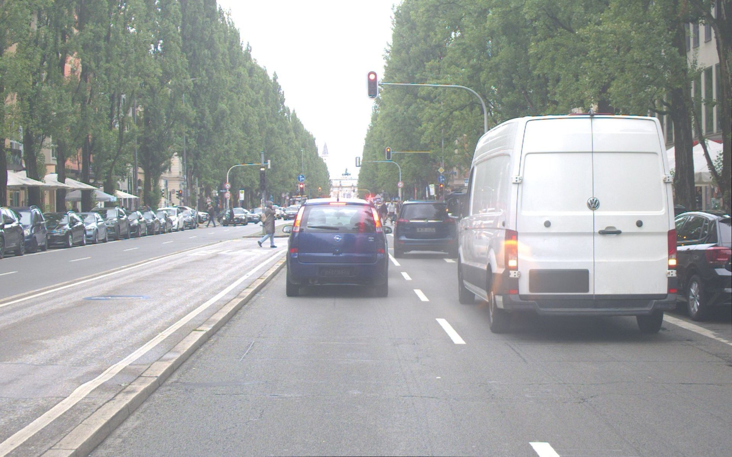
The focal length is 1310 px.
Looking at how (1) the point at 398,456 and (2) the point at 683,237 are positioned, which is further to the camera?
(2) the point at 683,237

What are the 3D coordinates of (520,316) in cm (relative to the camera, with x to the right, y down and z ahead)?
(181, 106, 1507)

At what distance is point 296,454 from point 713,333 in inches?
346

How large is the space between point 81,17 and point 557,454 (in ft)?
236

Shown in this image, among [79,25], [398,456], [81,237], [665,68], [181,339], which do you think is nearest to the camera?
[398,456]

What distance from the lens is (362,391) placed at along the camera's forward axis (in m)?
10.7

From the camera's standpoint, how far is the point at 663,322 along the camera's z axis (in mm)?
15061

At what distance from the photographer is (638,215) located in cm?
1425

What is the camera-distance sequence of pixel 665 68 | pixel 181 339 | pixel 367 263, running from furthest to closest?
1. pixel 665 68
2. pixel 367 263
3. pixel 181 339

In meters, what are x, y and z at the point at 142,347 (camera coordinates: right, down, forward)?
(-2.18, 1.22, 12.88)

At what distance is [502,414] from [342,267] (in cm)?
1138

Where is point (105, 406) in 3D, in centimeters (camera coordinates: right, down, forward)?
(-182, 128, 921)

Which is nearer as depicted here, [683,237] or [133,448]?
[133,448]

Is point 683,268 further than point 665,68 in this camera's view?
No

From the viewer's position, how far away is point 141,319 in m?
16.2

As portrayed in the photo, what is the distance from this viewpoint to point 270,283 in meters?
23.0

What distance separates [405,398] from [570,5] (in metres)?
35.2

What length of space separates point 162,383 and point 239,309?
7057 millimetres

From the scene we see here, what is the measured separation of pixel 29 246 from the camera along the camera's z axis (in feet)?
143

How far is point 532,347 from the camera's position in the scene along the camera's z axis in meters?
14.0

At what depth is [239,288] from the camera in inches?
852

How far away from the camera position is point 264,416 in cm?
943

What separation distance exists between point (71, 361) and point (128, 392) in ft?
6.79
